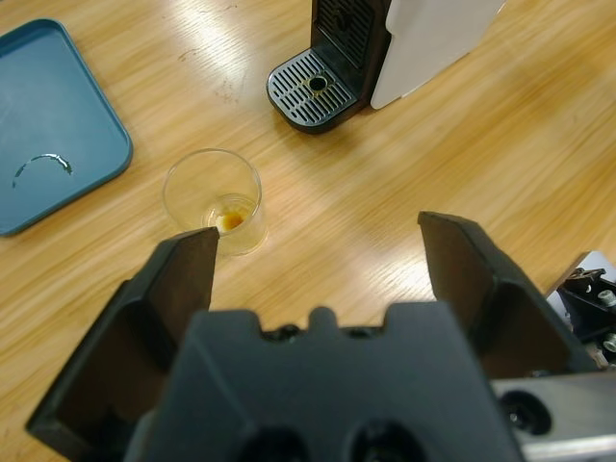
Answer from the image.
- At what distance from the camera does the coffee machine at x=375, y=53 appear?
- 9.8 in
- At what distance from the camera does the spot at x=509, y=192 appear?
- 12.8 in
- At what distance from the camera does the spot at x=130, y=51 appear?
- 12.9 in
